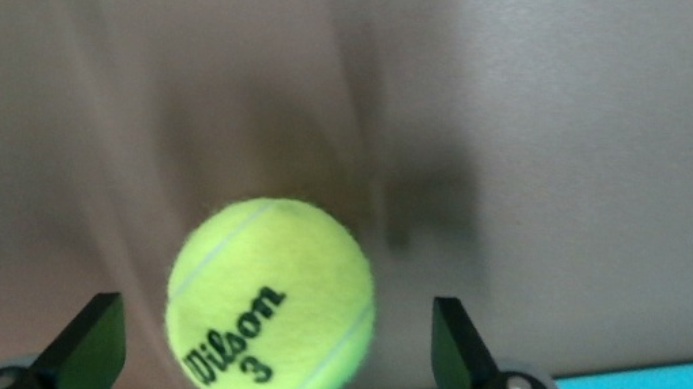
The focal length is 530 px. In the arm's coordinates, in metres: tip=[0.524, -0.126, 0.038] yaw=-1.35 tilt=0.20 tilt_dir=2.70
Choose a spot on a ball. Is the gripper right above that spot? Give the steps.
Ball: at (271, 304)
Going straight down, the gripper lands at: (283, 309)
Offset right in the image ≈ 0.001 m
Offset up in the image ≈ 0.016 m
Image right, in the arm's axes = (cos(yaw), sin(yaw)) = (cos(-1.35), sin(-1.35)) = (0.219, -0.976)
Image up, in the arm's axes = (-sin(yaw), cos(yaw)) = (0.976, 0.219)
Move = offset right × image right + offset up × image up = 0.001 × (0.219, -0.976) + 0.016 × (0.976, 0.219) = (0.016, 0.003) m
New position = tip + move = (0.524, -0.126) + (0.016, 0.003) = (0.540, -0.123) m
Length of the move = √(0.016² + 0.003²) = 0.016 m
Lined up (within 0.02 m)? 0.016 < 0.02, so yes
